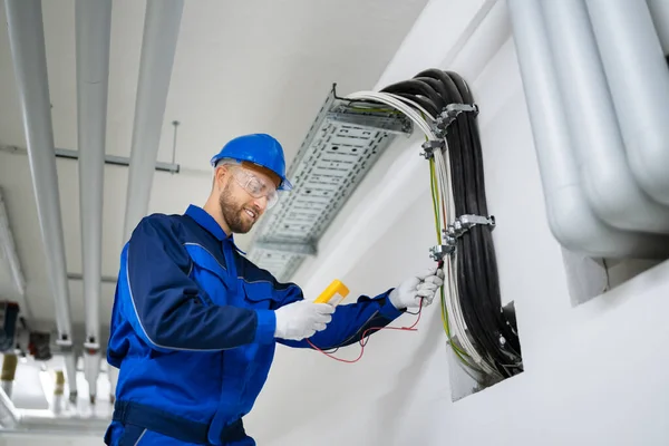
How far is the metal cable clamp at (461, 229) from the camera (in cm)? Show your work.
Opposite edges: (429, 256), (492, 215)
Real size ~ 17.9 cm
Size in pixels = sqrt((492 - 429)**2 + (256 - 215)**2) = 75 px
Focal length ~ 670 px
Depth = focal length * real size / size in pixels = 670 * 17.9 / 75 = 159.9 cm
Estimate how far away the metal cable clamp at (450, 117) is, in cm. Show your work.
Opposite edges: (433, 131), (475, 104)
Real size ~ 12.9 cm
Size in pixels = sqrt((475 - 433)**2 + (131 - 104)**2) = 50 px
Depth = focal length * real size / size in pixels = 670 * 12.9 / 50 = 172.9 cm
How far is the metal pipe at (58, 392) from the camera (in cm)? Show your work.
Opposite edges: (60, 369), (57, 414)
Real size ~ 36.0 cm
Size in pixels = sqrt((60 - 57)**2 + (414 - 369)**2) = 45 px
Depth = focal length * real size / size in pixels = 670 * 36.0 / 45 = 536.0 cm
